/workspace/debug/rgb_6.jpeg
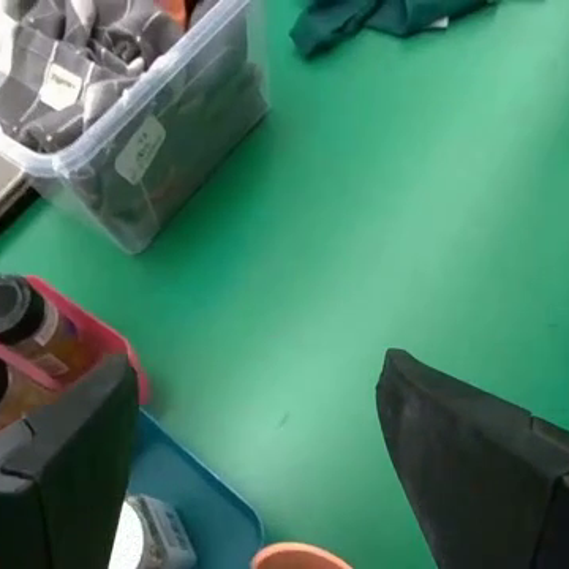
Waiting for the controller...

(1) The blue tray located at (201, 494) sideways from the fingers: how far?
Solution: 0.6 in left.
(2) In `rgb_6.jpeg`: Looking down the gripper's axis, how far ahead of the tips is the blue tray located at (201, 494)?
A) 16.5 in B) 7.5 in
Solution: B) 7.5 in
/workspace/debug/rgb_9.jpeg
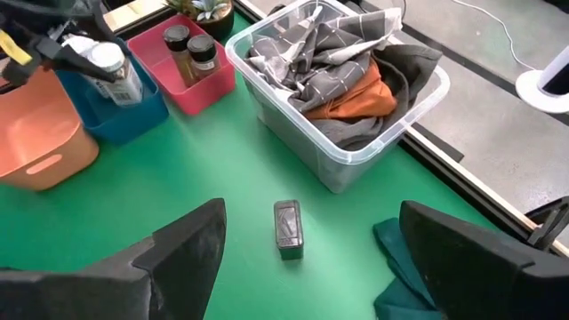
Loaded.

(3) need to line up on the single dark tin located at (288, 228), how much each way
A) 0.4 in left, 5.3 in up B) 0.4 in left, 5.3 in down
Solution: B) 0.4 in left, 5.3 in down
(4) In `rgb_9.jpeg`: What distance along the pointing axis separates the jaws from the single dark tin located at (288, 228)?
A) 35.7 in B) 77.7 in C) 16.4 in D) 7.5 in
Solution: D) 7.5 in
